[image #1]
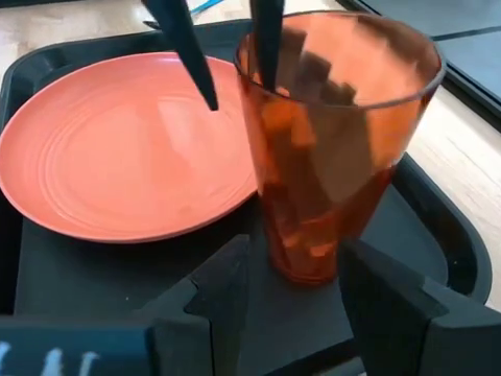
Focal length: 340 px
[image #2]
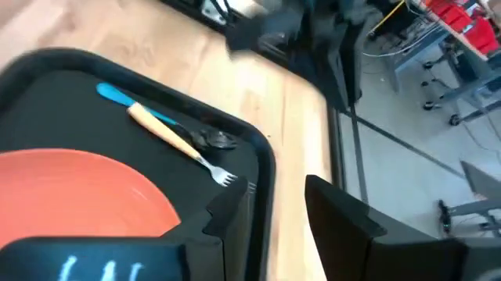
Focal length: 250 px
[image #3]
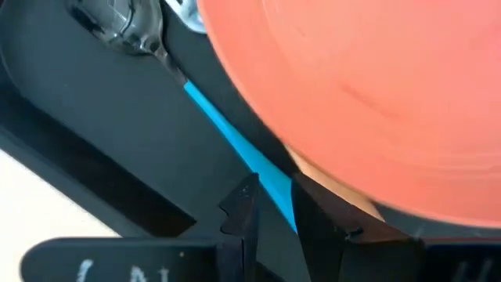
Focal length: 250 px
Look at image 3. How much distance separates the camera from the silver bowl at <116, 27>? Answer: 136mm
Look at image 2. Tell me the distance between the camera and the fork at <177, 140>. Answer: 349mm
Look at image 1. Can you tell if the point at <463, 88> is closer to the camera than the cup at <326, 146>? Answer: no
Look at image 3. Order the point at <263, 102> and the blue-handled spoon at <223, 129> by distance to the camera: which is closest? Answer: the point at <263, 102>
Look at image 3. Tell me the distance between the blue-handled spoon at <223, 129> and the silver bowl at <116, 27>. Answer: 80mm
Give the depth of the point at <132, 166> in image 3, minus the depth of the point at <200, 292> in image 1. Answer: 82mm
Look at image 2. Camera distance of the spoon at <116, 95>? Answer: 339mm
